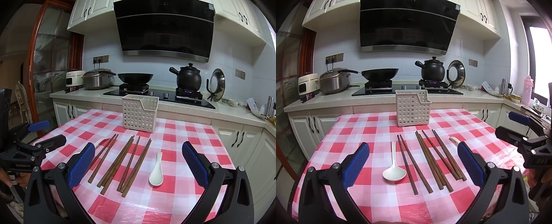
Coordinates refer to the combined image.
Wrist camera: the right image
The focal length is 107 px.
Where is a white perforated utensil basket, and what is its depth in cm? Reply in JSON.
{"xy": [413, 107], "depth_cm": 43.5}
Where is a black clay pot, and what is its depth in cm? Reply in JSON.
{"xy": [432, 69], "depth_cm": 80.0}
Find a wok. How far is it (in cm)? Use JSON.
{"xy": [379, 74], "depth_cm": 70.0}
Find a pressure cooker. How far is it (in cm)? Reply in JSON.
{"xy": [333, 81], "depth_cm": 64.6}
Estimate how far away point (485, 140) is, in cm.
35.7
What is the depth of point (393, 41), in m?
0.840
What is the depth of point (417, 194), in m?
0.180
